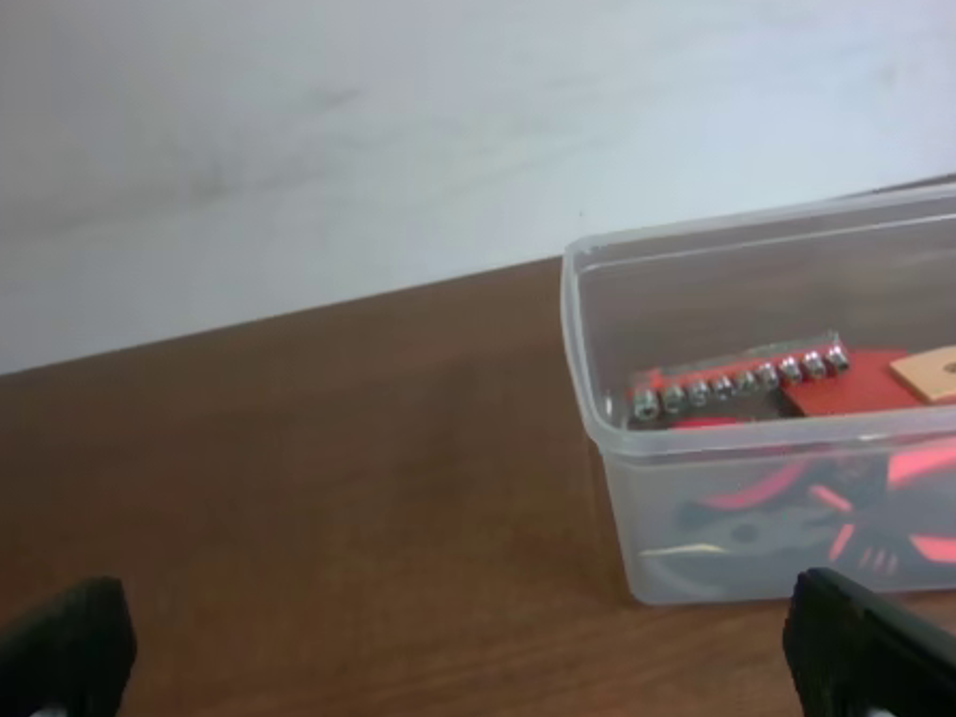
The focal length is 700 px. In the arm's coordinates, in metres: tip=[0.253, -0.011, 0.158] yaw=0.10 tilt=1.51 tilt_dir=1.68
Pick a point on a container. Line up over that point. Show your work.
Container: pixel (920, 268)
Where the gripper would land: below the picture
Gap right in the picture ≈ 0.231 m
Gap up in the picture ≈ 0.283 m
Picture right, in the arm's axes = (cos(yaw), sin(yaw)) = (cos(0.10), sin(0.10)) = (0.995, 0.100)
Picture up, in the arm's axes = (-sin(yaw), cos(yaw)) = (-0.100, 0.995)
Move = gap right × picture right + gap up × picture up = 0.231 × (0.995, 0.100) + 0.283 × (-0.100, 0.995) = (0.202, 0.305) m
New position = tip + move = (0.253, -0.011) + (0.202, 0.305) = (0.455, 0.294) m
Distance to move = √(0.202² + 0.305²) = 0.366 m
Already lined up (within 0.02 m)? 0.366 ≥ 0.02, so no
